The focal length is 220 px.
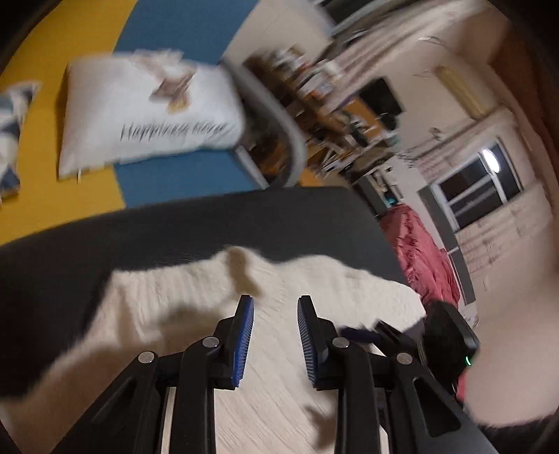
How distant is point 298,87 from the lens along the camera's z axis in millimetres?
843

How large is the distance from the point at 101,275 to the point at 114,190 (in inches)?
11.50

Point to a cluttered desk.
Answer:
[335,115]

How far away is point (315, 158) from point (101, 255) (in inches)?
54.22

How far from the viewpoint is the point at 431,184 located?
83.67 inches

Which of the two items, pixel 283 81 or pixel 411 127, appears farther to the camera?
pixel 411 127

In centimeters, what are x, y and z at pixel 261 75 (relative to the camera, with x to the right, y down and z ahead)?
(-7.6, -90.3, 89.0)

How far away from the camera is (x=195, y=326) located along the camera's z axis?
0.126 m

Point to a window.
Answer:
(479, 196)

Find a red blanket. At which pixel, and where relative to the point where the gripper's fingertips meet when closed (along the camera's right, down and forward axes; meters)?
[419, 255], offset (0.818, 0.032, 0.887)

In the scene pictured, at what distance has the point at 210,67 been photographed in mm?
466

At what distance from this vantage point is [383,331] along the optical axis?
0.793ft

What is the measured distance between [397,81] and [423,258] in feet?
6.671

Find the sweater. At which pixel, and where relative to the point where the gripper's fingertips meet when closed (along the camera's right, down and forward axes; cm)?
(168,307), offset (-7.0, 0.7, -0.6)

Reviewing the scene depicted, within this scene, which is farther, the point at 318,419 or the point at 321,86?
the point at 321,86

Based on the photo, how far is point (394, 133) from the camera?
2087mm

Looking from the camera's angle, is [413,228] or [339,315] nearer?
[339,315]

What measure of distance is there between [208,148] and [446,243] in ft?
9.767

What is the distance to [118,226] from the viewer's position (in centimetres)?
13.6

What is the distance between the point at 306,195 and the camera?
0.363 meters

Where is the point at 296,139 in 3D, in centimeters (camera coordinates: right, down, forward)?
(5.3, -26.8, 50.4)
